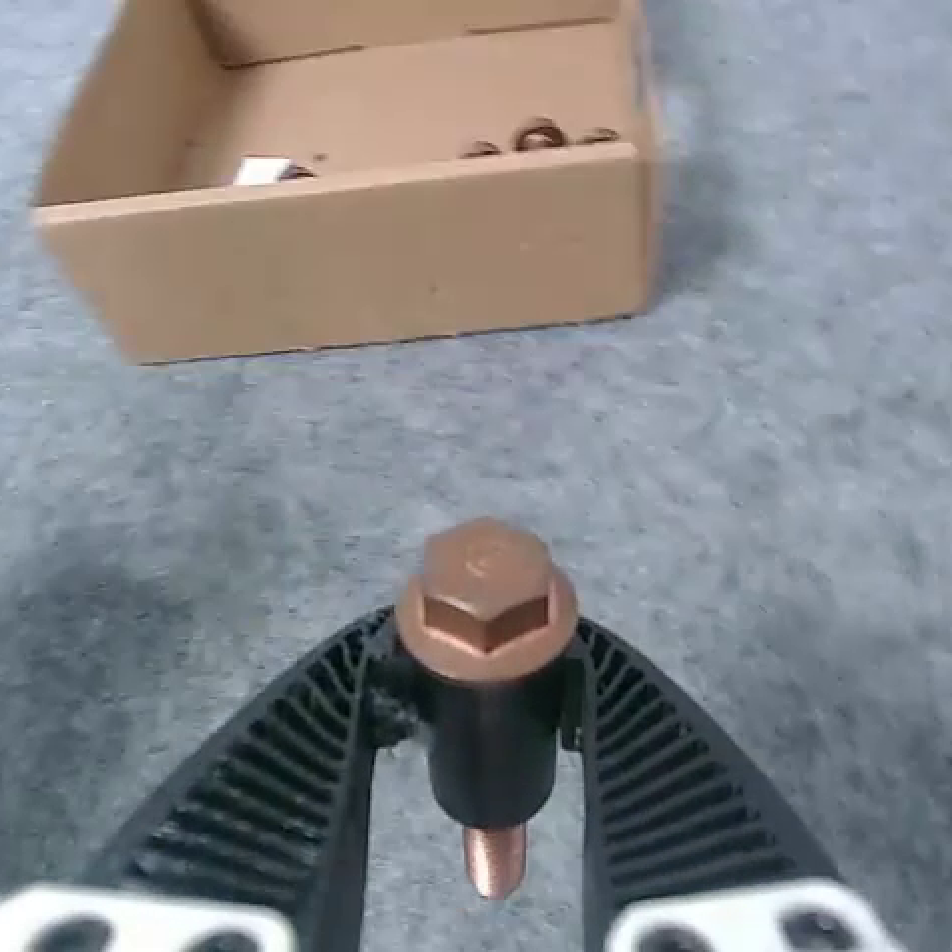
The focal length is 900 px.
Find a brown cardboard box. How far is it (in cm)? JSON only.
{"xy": [411, 239], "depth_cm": 27.4}
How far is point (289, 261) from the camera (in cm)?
28.2
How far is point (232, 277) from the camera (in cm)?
28.8
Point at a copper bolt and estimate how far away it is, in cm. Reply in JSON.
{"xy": [490, 851], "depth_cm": 13.7}
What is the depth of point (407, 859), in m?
0.220
